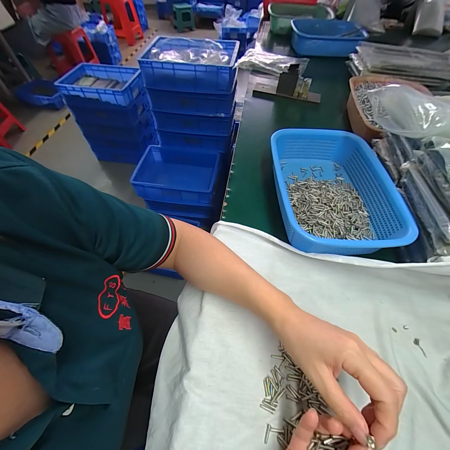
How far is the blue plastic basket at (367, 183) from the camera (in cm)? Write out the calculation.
Edge pixels: (281, 216), (412, 216)
Real span ≈ 25.3 cm
Apparent span = 412 − 281 = 131 px
Focal length ≈ 220 px
Depth = focal length × real span ÷ apparent span = 220 × 25.3 ÷ 131 = 42.5 cm
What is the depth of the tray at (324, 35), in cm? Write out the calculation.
Edge pixels: (291, 35), (367, 37)
Real span ≈ 31.5 cm
Apparent span = √((367 − 291)² + (37 − 35)²) = 76 px
Depth = focal length × real span ÷ apparent span = 220 × 31.5 ÷ 76 = 91.2 cm
